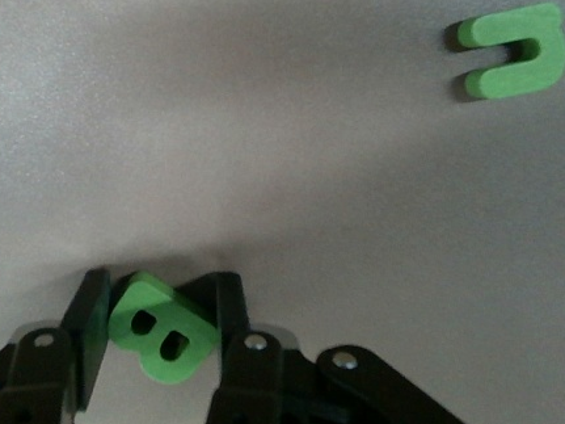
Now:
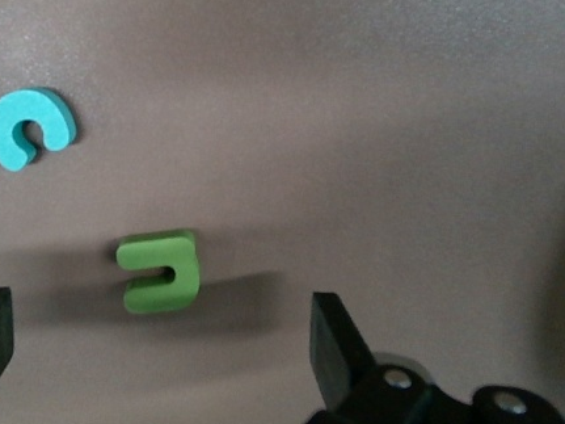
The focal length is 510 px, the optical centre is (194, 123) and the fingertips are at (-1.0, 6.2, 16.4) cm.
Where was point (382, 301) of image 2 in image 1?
out of view
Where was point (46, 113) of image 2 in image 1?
out of view
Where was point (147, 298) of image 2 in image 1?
[506, 79]
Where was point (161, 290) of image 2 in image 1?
[523, 68]
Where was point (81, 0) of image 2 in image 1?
out of view
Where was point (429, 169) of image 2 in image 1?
out of view
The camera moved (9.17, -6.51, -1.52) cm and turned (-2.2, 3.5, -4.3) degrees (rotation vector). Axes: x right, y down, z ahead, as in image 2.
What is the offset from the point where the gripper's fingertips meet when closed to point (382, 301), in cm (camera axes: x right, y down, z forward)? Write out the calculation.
Same point in image 1: out of view, so can't triangulate
Depth by eye ≈ 16.6 cm
Right of the camera = (x − centre x) × depth / focal length = (382 − 194) × 16.6 / 510 = 6.1 cm
Down from the camera = (y − centre y) × depth / focal length = (301 − 123) × 16.6 / 510 = 5.8 cm
From the fingertips = (right, down, depth) − fingertips = (6.1, 5.8, 16.6) − (-1.0, 6.2, 16.4) = (7.1, -0.4, 0.2) cm
Would closing now pinch that exact spot? no
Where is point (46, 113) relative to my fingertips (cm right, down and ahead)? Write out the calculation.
Same point in image 1: out of view, so can't triangulate
Depth by eye ≈ 14.9 cm
Right of the camera = (x − centre x) × depth / focal length = (46 − 194) × 14.9 / 510 = -4.3 cm
Down from the camera = (y − centre y) × depth / focal length = (113 − 123) × 14.9 / 510 = -0.3 cm
From the fingertips = (right, down, depth) − fingertips = (-4.3, -0.3, 14.9) − (-1.0, 6.2, 16.4) = (-3.3, -6.5, -1.5) cm
Would closing now pinch that exact spot? no
